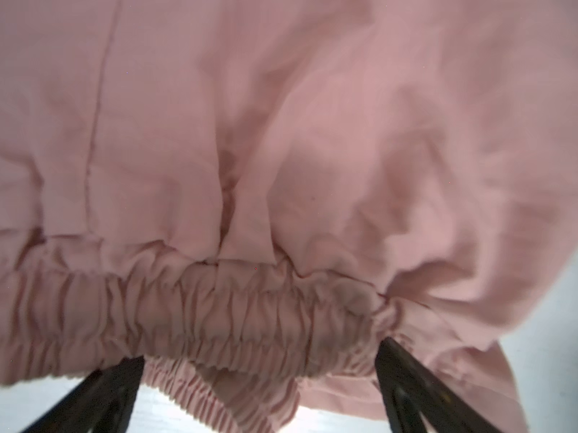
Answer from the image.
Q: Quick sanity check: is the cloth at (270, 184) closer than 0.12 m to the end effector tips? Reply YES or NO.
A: YES
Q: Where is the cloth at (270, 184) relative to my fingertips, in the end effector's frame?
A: 0.007 m right, 0.050 m up and 0.038 m forward
